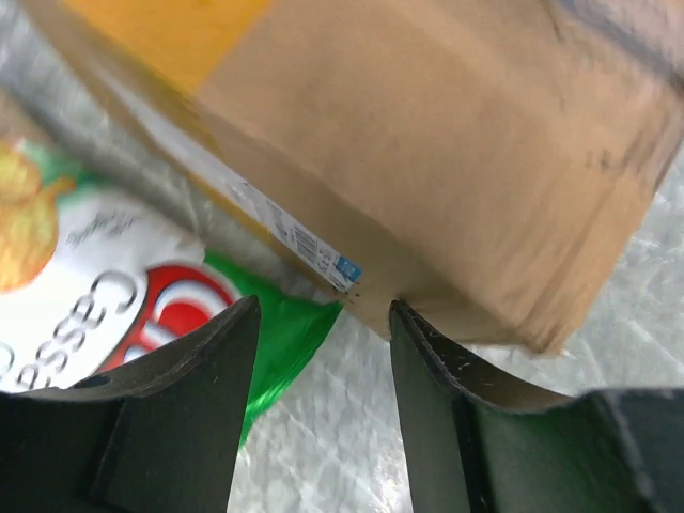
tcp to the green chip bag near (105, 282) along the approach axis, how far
2.7 centimeters

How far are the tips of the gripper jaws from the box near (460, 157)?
7.4 centimeters

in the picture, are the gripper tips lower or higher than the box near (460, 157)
lower

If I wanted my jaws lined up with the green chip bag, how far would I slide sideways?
left 9.9 centimeters

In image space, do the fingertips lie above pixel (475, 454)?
yes

